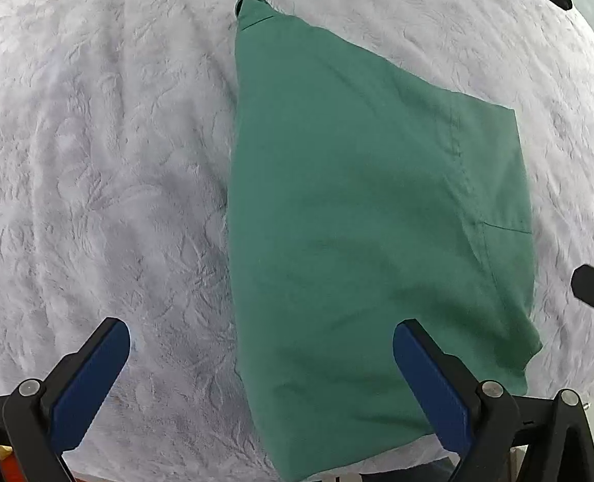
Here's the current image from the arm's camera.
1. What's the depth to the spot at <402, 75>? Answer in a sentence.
From the lens, the spot at <402, 75> is about 25.5 centimetres away.
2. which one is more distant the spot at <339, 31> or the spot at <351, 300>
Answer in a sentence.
Depth comparison of the spot at <339, 31> and the spot at <351, 300>: the farther is the spot at <339, 31>.
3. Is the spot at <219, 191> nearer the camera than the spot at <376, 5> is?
yes
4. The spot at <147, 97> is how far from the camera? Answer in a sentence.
The spot at <147, 97> appears at a camera distance of 27.7 centimetres.
